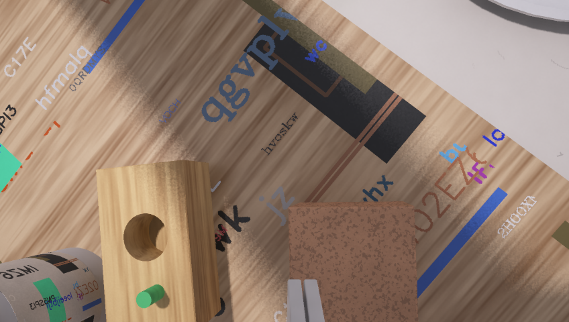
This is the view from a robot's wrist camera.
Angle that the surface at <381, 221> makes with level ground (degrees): 0
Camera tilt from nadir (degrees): 10
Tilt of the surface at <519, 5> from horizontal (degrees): 0
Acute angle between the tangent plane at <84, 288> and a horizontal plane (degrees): 90
